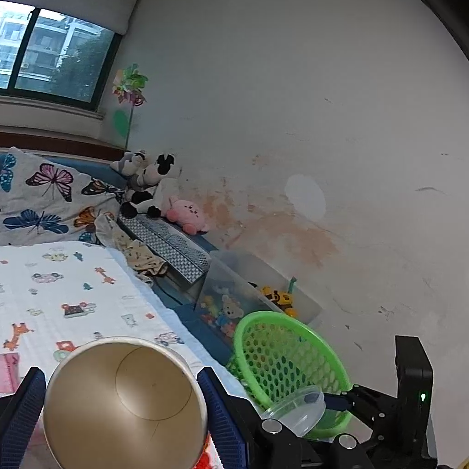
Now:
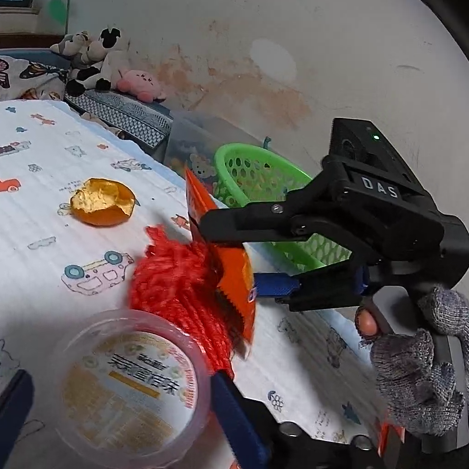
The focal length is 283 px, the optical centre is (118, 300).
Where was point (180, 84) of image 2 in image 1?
[222, 218]
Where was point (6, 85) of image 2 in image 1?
[69, 199]
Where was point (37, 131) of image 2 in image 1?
[100, 291]
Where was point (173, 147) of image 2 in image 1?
[208, 286]
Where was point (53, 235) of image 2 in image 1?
hidden
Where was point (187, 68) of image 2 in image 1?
[230, 202]
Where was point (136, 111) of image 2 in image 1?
[180, 244]
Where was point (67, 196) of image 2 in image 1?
hidden
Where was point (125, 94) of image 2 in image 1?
[172, 223]
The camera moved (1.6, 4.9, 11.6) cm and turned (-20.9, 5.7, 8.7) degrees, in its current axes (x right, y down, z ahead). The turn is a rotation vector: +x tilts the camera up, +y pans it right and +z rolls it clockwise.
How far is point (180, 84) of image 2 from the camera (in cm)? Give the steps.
In image 1: (222, 218)
Lens distortion: too large to triangulate
Estimated depth ≈ 90.3 cm
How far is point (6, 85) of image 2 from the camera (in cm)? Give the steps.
In image 1: (69, 199)
Lens distortion: too large to triangulate
Estimated depth ≈ 76.3 cm
